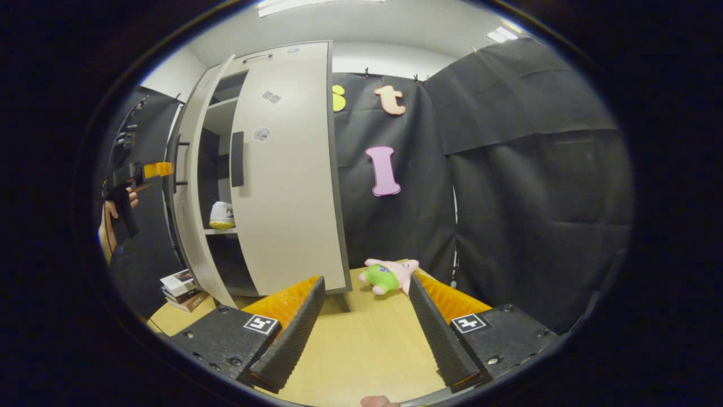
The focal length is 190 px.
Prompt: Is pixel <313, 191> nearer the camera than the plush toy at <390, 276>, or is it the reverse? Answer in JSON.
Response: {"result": "pixel <313, 191>"}

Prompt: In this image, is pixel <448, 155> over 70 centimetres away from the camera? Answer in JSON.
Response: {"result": true}

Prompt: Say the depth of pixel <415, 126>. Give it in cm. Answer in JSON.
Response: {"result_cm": 100.9}

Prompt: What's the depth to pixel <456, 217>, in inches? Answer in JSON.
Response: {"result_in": 40.9}

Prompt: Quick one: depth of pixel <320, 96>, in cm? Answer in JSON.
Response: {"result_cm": 39.4}

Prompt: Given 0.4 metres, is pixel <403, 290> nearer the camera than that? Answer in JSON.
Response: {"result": false}

